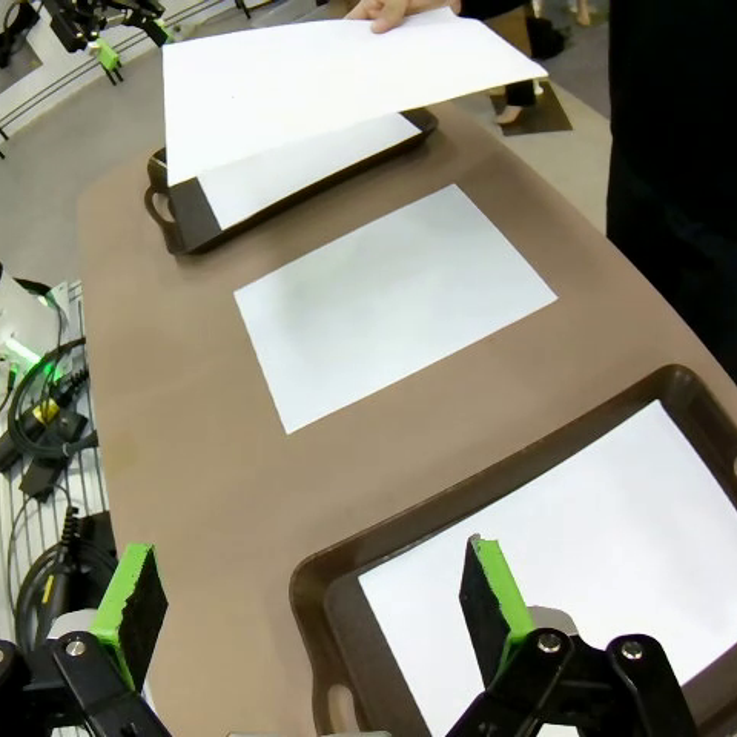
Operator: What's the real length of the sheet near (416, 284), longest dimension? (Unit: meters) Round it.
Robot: 0.29
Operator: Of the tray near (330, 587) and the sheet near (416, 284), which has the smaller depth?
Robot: tray
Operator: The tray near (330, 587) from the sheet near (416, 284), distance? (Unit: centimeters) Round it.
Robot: 31
